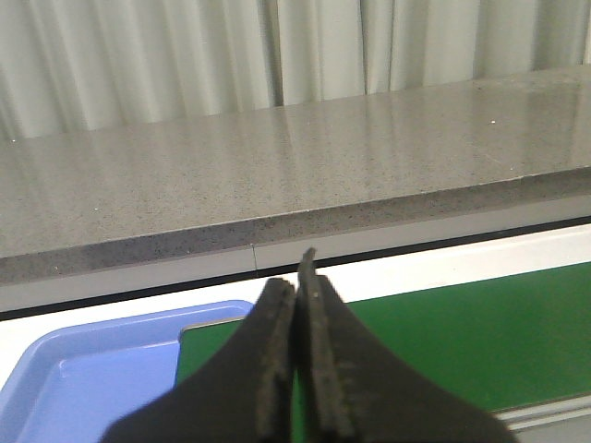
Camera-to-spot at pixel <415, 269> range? 24.3 inches
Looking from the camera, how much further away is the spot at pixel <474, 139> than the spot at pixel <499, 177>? 6.0 inches
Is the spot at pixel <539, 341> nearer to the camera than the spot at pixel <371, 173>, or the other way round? the spot at pixel <539, 341>
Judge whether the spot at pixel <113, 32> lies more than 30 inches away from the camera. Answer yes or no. yes
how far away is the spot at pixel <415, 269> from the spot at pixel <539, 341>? 9.4 inches
